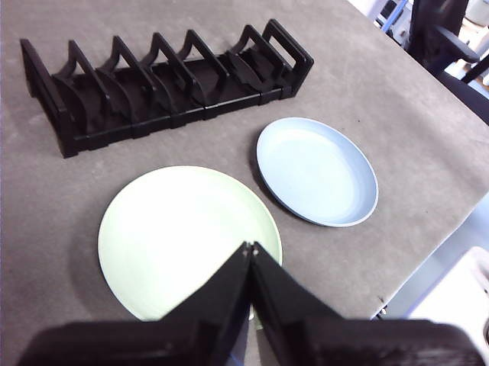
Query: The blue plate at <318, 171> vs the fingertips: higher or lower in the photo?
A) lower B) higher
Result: B
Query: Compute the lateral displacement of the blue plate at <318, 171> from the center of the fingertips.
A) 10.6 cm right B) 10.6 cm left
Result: A
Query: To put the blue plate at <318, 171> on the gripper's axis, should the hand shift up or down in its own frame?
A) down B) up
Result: A
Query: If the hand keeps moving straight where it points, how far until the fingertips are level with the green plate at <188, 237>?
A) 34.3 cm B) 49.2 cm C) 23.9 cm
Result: C
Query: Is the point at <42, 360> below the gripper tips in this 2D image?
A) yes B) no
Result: A
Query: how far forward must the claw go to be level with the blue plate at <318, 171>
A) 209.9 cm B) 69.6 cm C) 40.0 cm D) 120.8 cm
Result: C
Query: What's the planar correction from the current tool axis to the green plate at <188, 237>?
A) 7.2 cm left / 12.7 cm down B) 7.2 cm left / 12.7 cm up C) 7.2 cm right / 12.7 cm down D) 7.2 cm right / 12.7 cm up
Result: A
